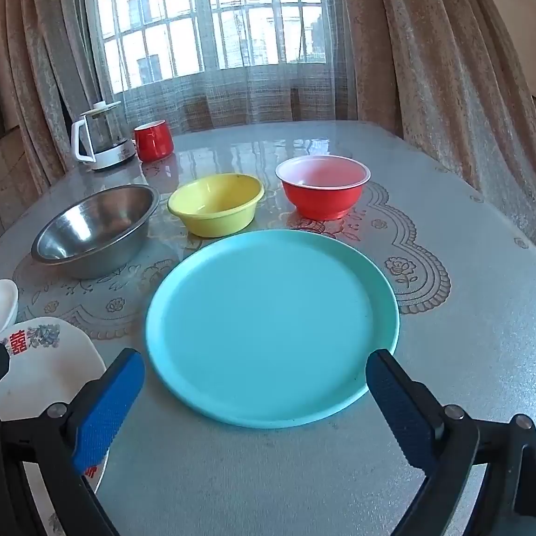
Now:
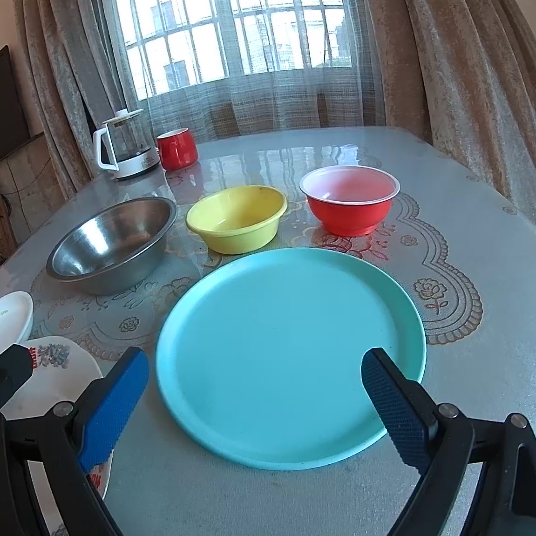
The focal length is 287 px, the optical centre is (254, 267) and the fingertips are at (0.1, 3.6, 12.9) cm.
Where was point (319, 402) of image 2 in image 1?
[303, 366]
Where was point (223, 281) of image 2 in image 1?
[205, 261]
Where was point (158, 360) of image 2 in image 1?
[148, 336]
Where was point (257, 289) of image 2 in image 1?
[238, 268]
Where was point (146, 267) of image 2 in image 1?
[129, 251]
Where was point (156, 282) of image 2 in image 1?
[139, 265]
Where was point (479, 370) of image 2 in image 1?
[450, 337]
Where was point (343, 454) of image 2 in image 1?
[329, 410]
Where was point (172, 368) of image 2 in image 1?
[161, 342]
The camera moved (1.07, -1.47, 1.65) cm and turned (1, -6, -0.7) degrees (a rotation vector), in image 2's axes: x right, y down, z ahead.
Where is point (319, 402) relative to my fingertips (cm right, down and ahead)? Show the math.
Same point in image 1: (303, 366)
Lens distortion: too large to triangulate
Estimated depth ≈ 16.7 cm
Right of the camera ≈ 4.1 cm
Down from the camera ≈ 8.7 cm
Offset = (right, down, depth) - fingertips = (4.1, 8.7, 16.7) - (0.1, 3.6, 12.9) = (4.0, 5.1, 3.8) cm
Between the fingers? no
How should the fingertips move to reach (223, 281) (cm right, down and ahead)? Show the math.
Same point in image 1: (205, 261)
Lens distortion: small
Corrected for the turn = (205, 261) rotated by (-1, 6, 0.7) degrees = (236, 266)
Parallax in y = 266 - 281 = -15 px
Pixels from centre = 266 - 267 = -1 px
Depth = (focal length * move down - pixels from centre * move ahead) / parallax = (287 * (-1.47) - (-1) * 1.65) / (-15) = (-421.89 - (-1.65)) / (-15) = -420.24 / (-15) = 28.0 cm
Right of the camera = (x - centre x) * depth / focal length = (223 - 254) * 28.0 / 287 = -3.0 cm
Down from the camera = (y - centre y) * depth / focal length = (281 - 267) * 28.0 / 287 = 1.4 cm
Offset = (right, down, depth) - fingertips = (-3.0, 1.4, 28.0) - (0.1, 3.6, 12.9) = (-3.1, -2.2, 15.1) cm
Between the fingers? no
